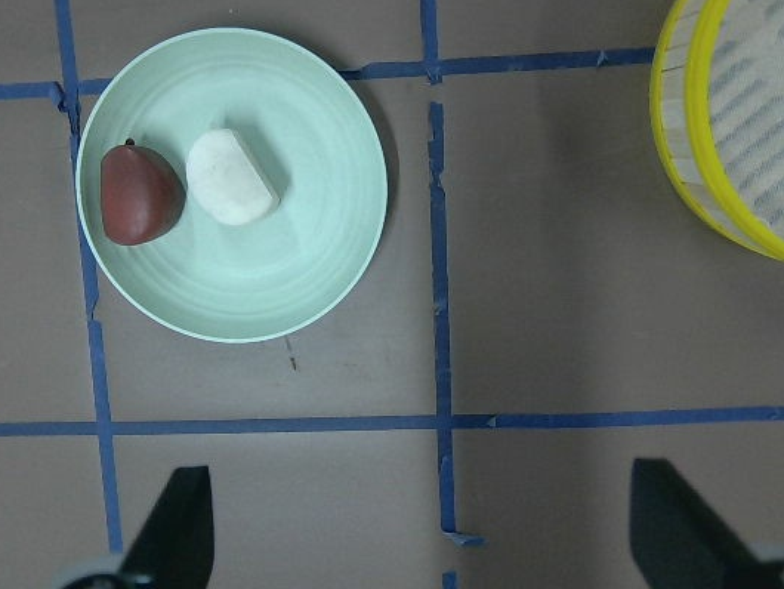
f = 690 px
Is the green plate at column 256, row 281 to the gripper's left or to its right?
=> left
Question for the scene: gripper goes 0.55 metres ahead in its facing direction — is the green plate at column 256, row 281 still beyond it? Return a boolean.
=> False
